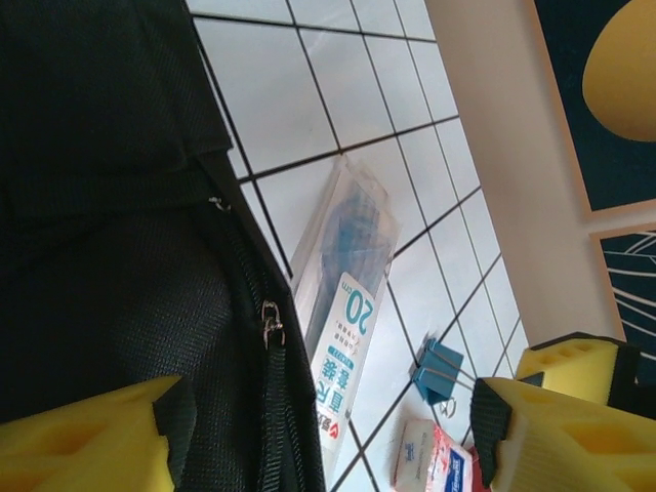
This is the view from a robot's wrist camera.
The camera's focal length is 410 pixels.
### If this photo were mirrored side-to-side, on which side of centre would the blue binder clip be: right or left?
left

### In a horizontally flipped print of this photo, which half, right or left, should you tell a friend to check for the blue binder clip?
left

